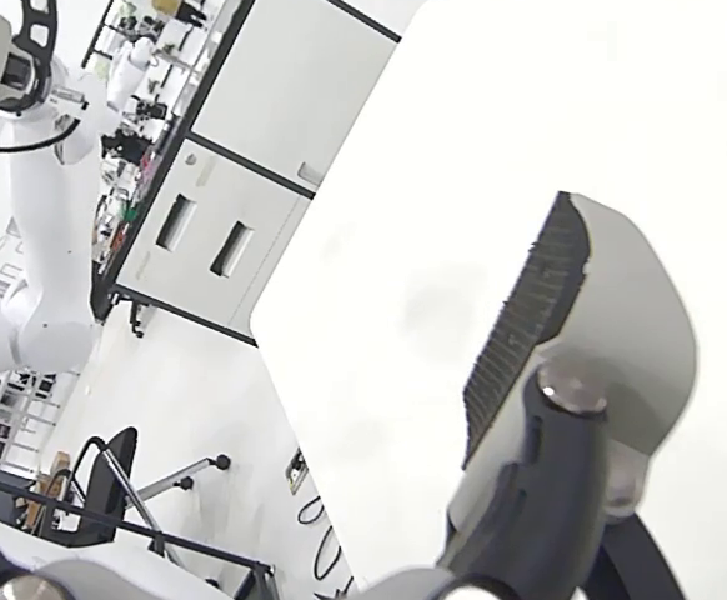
Distance of the point at x=95, y=491 from the lens? (Unit: centimeters)
Answer:
215.1 cm.
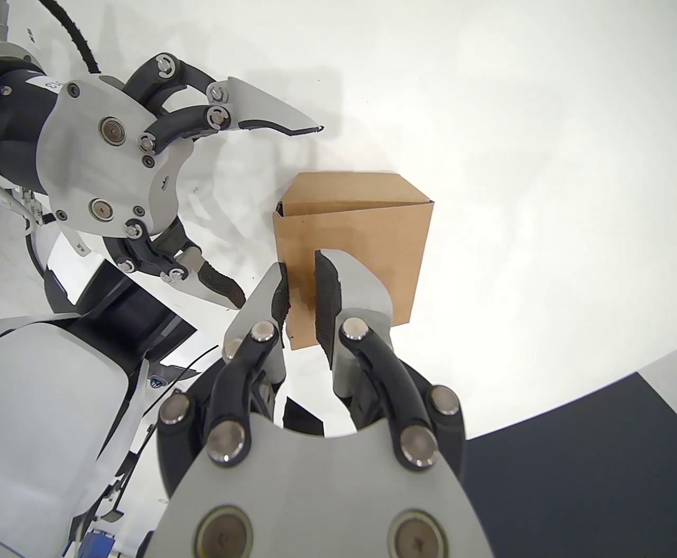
Distance of the point at x=166, y=289 from the lens? (Unit: centimeters)
Answer:
26.4 cm.
